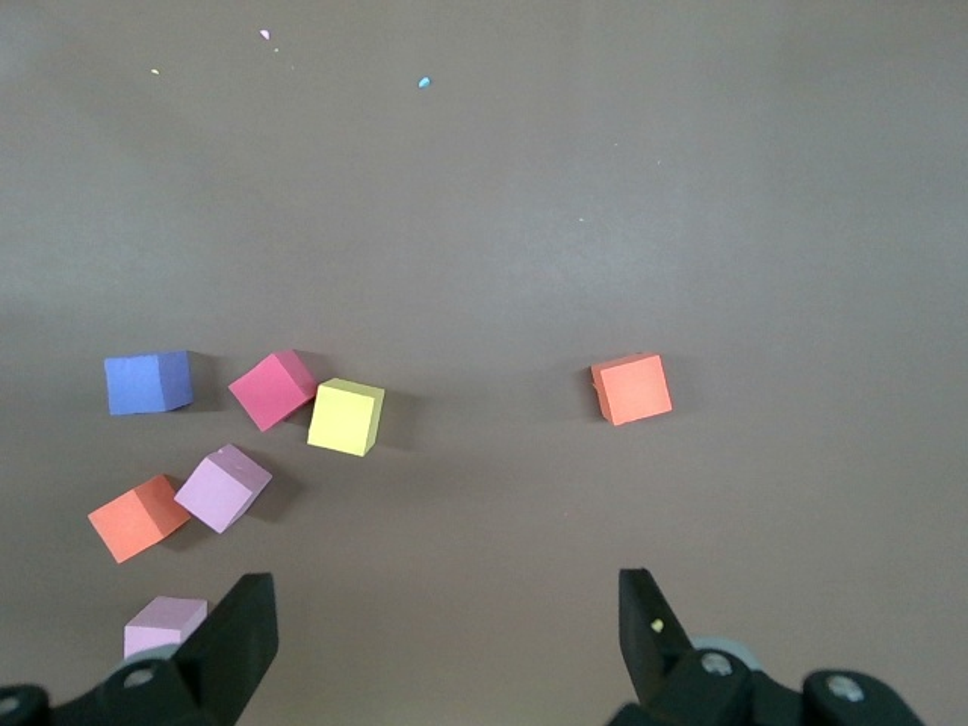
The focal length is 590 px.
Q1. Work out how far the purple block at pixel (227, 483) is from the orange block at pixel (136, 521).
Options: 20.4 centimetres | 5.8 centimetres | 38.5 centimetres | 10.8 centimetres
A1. 10.8 centimetres

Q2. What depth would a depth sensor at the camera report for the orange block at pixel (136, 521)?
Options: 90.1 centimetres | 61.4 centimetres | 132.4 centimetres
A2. 61.4 centimetres

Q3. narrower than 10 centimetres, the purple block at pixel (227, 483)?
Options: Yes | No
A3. Yes

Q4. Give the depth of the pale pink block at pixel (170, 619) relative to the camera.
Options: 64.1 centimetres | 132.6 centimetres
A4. 64.1 centimetres

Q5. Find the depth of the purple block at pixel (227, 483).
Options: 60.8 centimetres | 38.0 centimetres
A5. 60.8 centimetres

